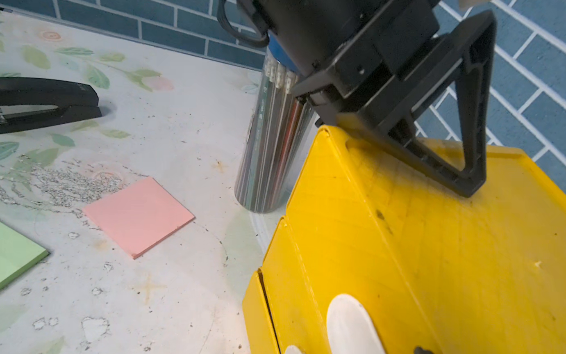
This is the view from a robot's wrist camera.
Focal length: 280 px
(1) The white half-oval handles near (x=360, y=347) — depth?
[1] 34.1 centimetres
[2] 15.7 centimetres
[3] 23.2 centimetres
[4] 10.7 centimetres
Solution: 4
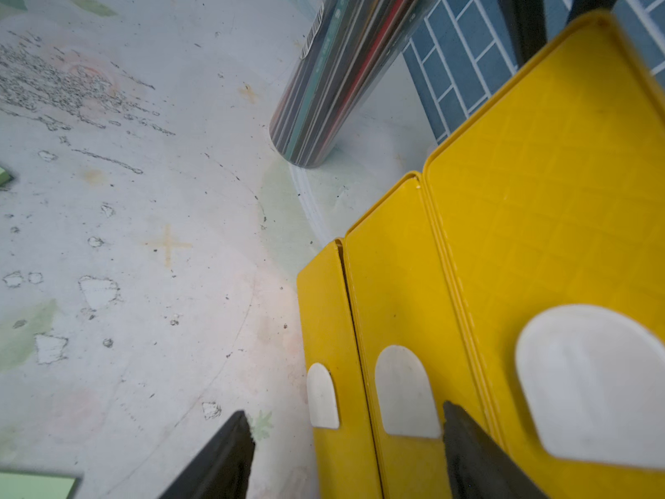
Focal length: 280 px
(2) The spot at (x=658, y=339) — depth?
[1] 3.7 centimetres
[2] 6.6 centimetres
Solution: 2
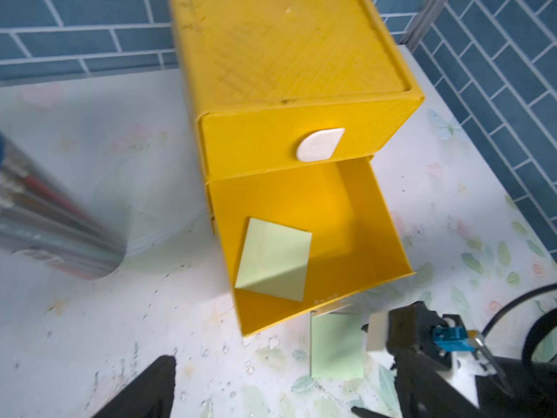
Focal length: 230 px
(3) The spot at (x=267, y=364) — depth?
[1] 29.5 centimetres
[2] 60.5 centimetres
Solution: 1
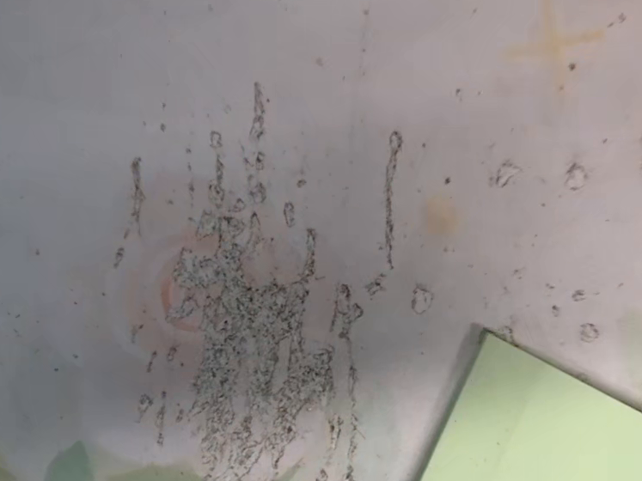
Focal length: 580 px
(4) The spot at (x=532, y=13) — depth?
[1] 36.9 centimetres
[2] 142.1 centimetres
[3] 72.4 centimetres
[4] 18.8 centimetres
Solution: 4
